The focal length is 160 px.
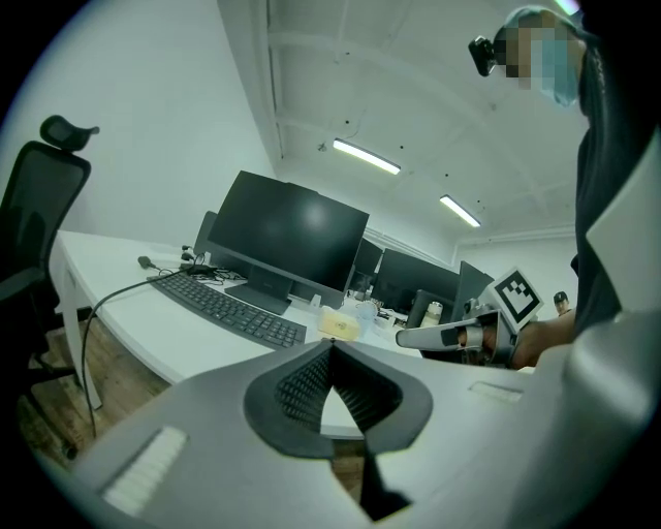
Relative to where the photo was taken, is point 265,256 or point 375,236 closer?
point 265,256

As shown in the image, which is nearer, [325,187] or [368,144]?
[368,144]

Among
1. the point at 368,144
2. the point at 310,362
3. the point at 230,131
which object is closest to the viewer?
the point at 310,362

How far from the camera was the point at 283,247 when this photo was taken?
20.18 inches

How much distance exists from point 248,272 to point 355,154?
2551 millimetres

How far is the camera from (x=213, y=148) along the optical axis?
126.2 centimetres

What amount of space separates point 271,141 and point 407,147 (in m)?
2.600

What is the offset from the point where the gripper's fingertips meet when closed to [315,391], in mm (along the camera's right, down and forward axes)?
(-17, 24, -31)

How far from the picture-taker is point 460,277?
1.956 feet

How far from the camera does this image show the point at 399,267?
1011 millimetres

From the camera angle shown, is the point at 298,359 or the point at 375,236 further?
the point at 375,236

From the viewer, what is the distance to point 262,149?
7.651 ft

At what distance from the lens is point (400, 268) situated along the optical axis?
39.72 inches

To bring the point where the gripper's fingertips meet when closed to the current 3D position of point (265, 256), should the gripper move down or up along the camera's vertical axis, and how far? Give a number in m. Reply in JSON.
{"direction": "up", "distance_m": 0.076}

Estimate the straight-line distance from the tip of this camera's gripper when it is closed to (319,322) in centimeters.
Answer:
38.7

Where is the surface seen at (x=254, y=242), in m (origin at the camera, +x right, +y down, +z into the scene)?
(-0.261, -0.073, 0.503)

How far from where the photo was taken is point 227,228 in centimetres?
49.4

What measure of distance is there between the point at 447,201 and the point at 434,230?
1406 millimetres

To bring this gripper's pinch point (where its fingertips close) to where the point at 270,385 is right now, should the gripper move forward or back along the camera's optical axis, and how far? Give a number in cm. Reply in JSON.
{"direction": "back", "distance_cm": 5.9}

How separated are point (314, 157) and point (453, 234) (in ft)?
14.032

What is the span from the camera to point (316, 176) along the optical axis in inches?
134.36

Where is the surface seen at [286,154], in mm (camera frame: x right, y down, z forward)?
(-1106, -2755, 3394)

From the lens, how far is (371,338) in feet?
1.738

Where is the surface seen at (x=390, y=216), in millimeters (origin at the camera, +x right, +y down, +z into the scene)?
(1459, -1136, 3543)

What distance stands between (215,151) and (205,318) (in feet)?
6.724

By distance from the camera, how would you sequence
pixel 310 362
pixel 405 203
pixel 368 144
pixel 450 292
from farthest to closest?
1. pixel 405 203
2. pixel 368 144
3. pixel 450 292
4. pixel 310 362

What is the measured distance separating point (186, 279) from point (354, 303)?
3.328 feet
